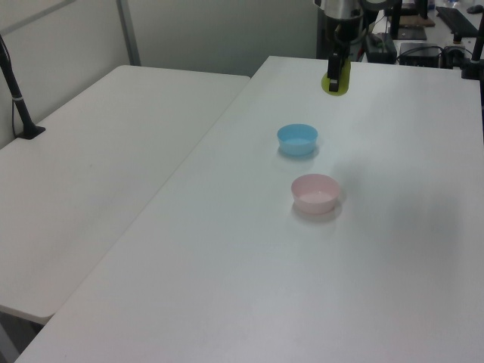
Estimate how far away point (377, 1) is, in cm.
86.3
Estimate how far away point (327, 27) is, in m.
1.040
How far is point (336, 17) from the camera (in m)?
0.999
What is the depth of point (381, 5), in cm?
87.2
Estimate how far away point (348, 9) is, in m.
0.984
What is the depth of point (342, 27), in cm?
101.7
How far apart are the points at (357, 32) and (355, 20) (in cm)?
2.7
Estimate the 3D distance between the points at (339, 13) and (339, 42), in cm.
6.7
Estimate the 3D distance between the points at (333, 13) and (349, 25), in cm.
4.4
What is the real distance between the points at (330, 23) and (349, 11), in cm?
5.4
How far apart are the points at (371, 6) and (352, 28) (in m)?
0.138
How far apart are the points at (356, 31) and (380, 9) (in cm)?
14.8
